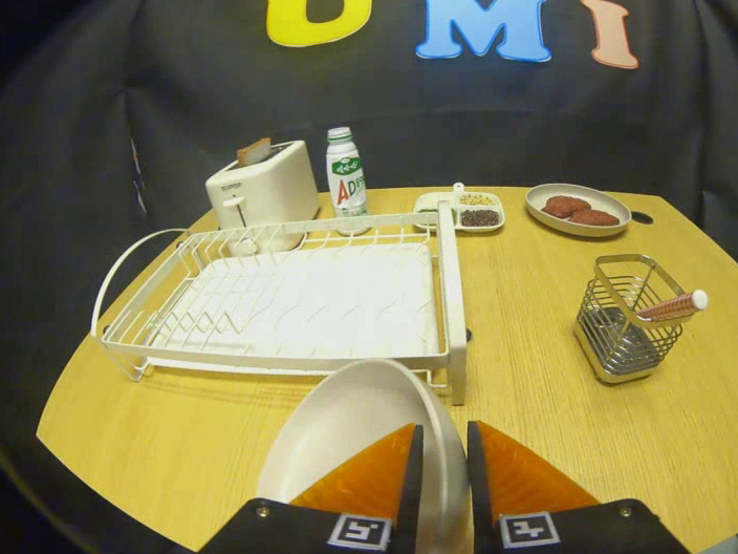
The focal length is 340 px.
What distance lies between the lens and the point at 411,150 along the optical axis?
33.08 inches

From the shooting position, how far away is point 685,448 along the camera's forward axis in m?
0.15

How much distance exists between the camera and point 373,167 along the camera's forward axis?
0.88 m

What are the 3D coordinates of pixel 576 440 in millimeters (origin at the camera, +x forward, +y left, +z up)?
(206, -157, -150)

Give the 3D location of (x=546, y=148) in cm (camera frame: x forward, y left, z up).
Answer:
(77.3, -45.3, 40.9)

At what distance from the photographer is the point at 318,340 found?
0.36 m

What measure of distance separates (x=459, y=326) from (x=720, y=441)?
0.901ft

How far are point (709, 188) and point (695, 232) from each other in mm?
414

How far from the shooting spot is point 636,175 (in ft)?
2.44

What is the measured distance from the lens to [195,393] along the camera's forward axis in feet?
1.09

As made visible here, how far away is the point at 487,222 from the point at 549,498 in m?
0.54

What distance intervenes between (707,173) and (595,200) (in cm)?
56.0

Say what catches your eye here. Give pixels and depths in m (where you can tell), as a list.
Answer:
- wire basket [624,323]
- dish rack [294,301]: 0.424 m
- tabletop [714,427]: 0.153 m
- white plate [342,427]
- spoon [674,304]: 0.153 m

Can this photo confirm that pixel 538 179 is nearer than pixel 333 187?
No

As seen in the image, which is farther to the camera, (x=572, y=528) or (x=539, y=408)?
(x=539, y=408)

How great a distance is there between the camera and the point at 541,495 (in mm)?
72

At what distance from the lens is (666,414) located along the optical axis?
7.52 inches

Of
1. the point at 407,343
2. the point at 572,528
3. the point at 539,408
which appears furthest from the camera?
the point at 407,343
